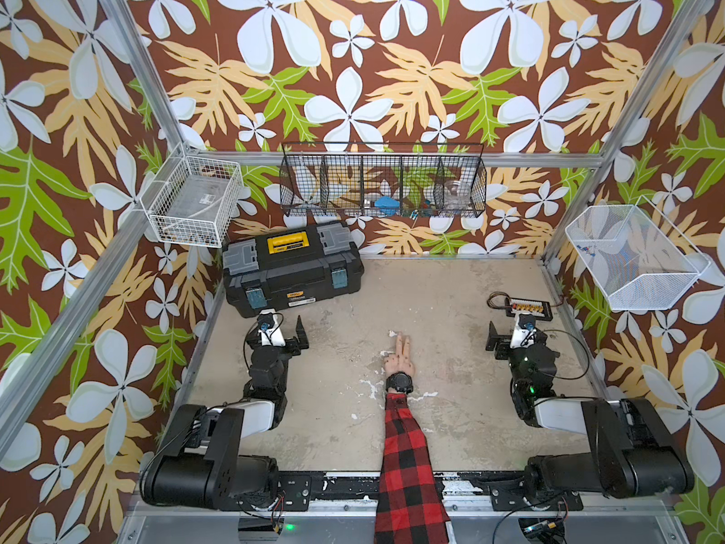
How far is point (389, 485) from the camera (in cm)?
74.8
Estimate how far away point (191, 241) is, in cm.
82.1
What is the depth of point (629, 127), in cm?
86.7
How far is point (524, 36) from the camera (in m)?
0.738
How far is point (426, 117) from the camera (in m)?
0.873
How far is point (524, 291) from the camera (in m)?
1.151
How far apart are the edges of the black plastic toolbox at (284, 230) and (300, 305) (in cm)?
24.1
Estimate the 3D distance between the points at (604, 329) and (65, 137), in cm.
133.7
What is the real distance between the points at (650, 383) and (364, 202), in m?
0.859
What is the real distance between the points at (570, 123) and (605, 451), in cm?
82.8
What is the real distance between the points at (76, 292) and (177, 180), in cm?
40.9
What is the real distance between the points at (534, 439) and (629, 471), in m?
0.438
